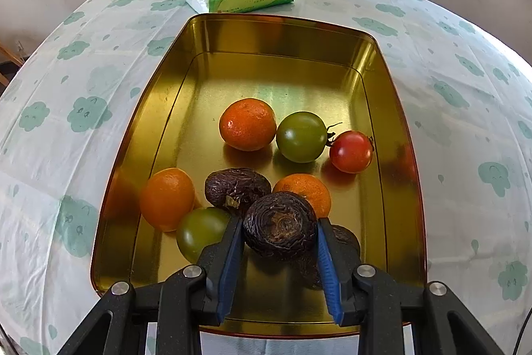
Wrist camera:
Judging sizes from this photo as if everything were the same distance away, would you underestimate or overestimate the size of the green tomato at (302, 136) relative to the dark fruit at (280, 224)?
underestimate
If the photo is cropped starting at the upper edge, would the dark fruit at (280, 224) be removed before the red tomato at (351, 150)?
no
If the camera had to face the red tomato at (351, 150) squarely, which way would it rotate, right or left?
right
